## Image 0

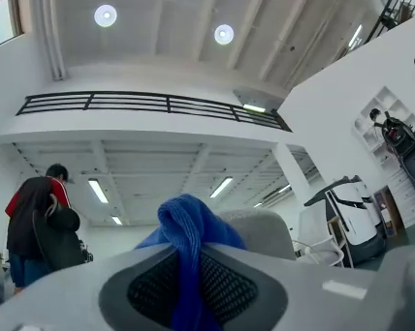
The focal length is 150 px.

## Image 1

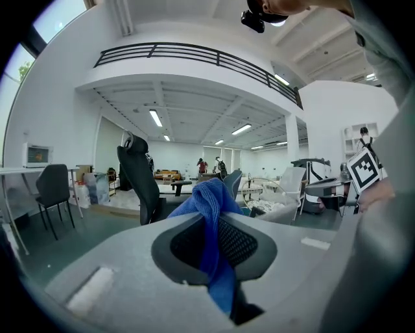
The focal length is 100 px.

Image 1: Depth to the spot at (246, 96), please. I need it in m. About 1.75 m.
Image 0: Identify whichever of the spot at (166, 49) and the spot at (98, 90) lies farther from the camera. The spot at (166, 49).
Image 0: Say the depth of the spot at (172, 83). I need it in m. About 3.50 m.
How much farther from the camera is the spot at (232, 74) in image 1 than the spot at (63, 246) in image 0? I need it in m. 1.04 m.
